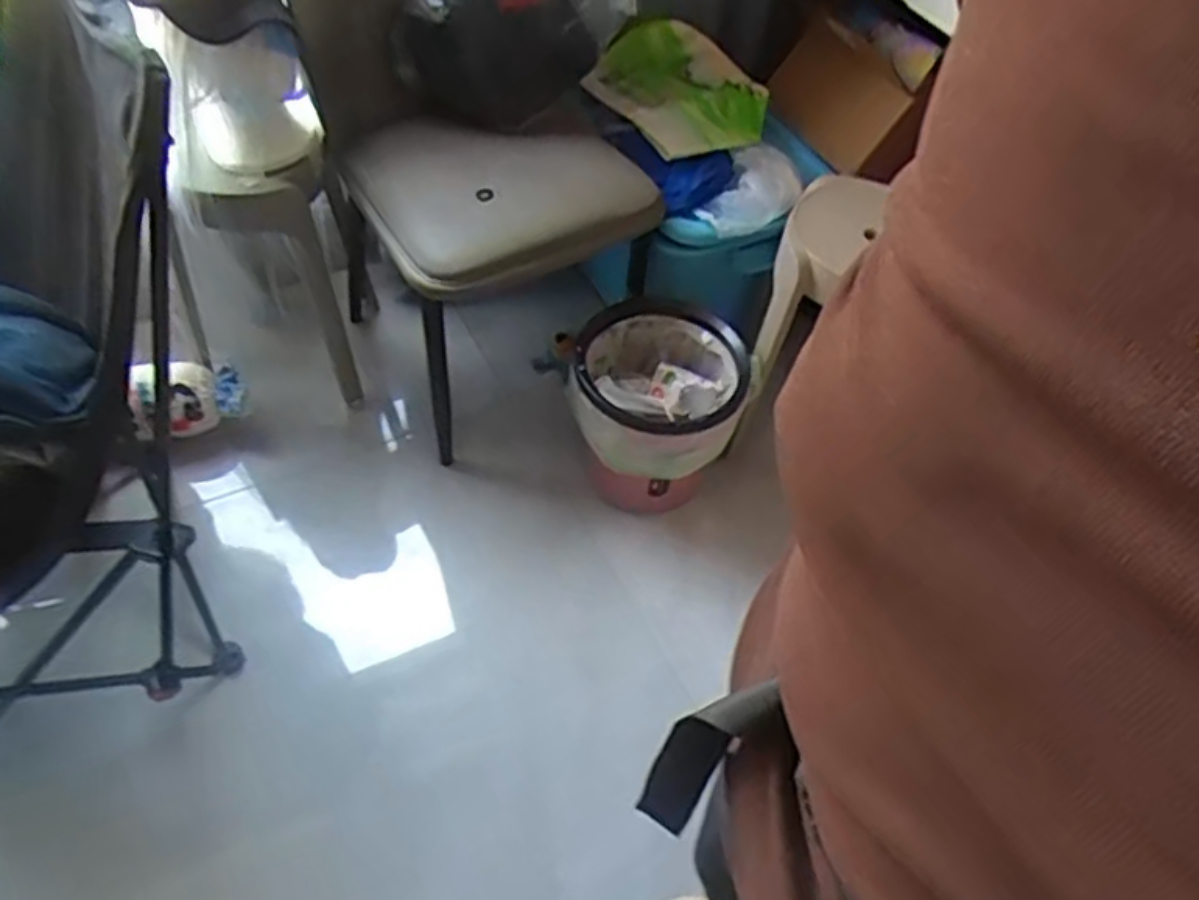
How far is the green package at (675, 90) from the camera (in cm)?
156.2
